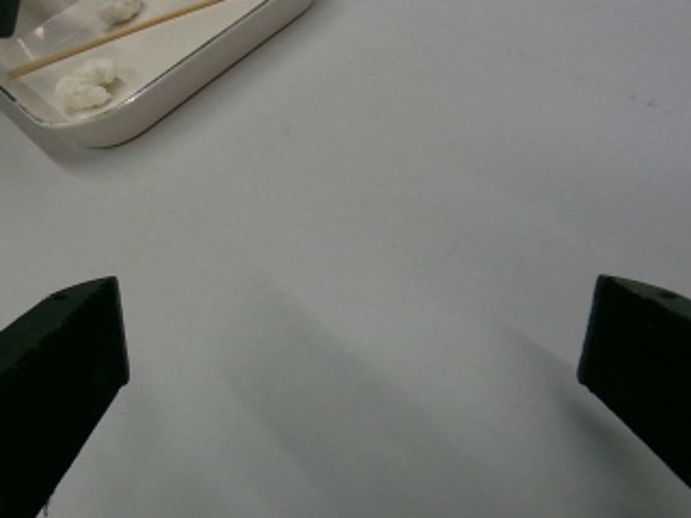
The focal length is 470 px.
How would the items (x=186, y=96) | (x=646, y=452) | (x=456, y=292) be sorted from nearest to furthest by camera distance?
(x=646, y=452)
(x=456, y=292)
(x=186, y=96)

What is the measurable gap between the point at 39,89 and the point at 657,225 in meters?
0.25

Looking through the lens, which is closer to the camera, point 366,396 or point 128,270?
point 366,396

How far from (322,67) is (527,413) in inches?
5.77

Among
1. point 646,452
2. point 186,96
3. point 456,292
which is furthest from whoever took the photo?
point 186,96

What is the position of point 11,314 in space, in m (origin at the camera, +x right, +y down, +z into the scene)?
(-0.106, 0.018, 0.141)

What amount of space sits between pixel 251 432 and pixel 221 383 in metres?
0.02

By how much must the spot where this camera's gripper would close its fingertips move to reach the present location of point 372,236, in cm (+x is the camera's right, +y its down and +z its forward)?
(0.8, -1.3, 2.6)

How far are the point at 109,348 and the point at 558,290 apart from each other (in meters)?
0.10

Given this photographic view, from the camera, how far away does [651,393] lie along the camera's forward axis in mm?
78

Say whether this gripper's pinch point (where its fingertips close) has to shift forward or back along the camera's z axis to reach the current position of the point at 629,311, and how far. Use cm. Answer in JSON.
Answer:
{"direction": "back", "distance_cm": 3.2}

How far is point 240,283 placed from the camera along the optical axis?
135mm

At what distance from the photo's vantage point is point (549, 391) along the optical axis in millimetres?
108

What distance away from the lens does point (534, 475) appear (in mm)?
99

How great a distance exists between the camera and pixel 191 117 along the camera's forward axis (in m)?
0.18

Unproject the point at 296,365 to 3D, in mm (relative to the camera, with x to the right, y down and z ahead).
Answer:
(-13, 27, 119)

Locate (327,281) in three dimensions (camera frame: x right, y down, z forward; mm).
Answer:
(-5, 6, 132)

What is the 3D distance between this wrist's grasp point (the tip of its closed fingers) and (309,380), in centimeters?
2.6

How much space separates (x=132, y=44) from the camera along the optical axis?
21.9 cm

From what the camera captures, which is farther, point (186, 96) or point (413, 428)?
point (186, 96)

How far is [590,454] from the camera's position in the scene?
10.0cm

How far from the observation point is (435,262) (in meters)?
0.13

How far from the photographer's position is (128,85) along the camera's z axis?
0.20m

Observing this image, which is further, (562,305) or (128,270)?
(128,270)

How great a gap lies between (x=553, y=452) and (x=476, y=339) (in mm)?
28

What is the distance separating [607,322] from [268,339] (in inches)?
3.05

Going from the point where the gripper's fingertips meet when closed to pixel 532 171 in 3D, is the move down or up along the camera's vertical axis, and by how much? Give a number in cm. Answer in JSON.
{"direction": "up", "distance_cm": 3.2}
